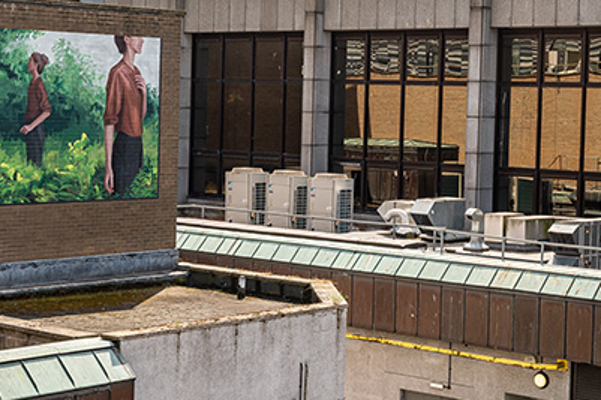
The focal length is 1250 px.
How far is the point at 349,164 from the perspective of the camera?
3902 cm

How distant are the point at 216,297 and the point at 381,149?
1521 centimetres

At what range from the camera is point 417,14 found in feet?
118

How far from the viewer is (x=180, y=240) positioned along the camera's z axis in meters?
34.0

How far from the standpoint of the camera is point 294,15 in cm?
3855

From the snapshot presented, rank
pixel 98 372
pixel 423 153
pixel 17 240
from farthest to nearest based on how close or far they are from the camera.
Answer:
pixel 423 153
pixel 17 240
pixel 98 372

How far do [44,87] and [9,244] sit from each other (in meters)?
3.01

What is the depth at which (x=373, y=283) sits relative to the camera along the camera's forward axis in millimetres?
30320

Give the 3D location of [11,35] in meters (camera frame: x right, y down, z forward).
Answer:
(-5.23, -2.98, 22.34)

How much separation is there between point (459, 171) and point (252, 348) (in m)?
17.6

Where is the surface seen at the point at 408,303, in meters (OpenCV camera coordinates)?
(2.57, 2.46, 29.92)

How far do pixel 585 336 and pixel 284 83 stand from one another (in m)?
16.0

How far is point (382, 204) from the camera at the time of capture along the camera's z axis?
117ft

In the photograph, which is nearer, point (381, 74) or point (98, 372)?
point (98, 372)

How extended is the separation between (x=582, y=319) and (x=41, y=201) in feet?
38.9

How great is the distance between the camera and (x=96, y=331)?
1868 cm

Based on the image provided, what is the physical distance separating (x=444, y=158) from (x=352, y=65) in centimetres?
424

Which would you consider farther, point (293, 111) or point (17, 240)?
point (293, 111)

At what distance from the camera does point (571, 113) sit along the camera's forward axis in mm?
34522

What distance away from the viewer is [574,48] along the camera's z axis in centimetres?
3428

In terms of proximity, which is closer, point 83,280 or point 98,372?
point 98,372

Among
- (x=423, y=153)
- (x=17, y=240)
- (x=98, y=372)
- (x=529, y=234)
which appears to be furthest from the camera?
(x=423, y=153)

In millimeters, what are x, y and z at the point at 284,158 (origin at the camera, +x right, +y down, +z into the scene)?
(-534, -1358, 40357)
